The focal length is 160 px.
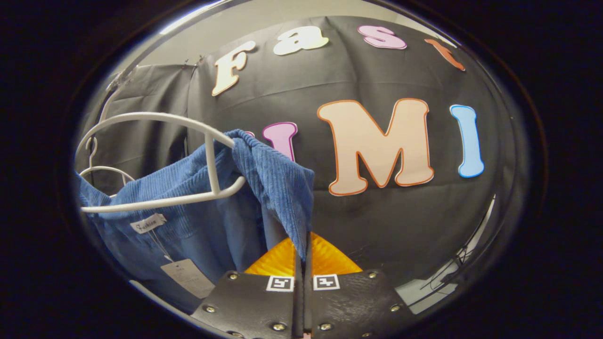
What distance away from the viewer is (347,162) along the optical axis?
0.41 m

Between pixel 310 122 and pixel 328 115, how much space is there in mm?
59

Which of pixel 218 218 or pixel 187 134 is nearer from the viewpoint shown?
pixel 218 218

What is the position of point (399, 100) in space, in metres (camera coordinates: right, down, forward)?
(0.290, -0.246, 0.331)

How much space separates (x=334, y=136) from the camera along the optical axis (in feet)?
1.31

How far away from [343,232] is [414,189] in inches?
10.93

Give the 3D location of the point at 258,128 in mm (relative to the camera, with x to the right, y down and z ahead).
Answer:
(-151, -174, 475)

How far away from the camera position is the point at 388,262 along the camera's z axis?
1.358 ft

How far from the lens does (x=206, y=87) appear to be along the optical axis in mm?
528

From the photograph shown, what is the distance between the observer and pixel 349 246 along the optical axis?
44.8 cm

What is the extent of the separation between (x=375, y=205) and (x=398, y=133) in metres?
0.25

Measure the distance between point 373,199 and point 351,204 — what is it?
7.0cm

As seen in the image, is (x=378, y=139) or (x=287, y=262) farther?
(x=378, y=139)

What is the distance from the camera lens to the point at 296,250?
0.332 feet

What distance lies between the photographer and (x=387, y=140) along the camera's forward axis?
36.1 centimetres

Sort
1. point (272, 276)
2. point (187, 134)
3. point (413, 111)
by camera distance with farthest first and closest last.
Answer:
point (187, 134) → point (413, 111) → point (272, 276)

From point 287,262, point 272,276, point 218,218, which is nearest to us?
point 272,276

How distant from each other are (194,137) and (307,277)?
797 millimetres

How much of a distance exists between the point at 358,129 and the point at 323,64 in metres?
0.29

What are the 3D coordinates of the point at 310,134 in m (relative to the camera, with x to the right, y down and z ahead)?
(0.022, -0.128, 0.427)

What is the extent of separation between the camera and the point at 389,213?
1.299ft

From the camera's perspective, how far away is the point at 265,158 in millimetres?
114

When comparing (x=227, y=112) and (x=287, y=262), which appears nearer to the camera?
(x=287, y=262)
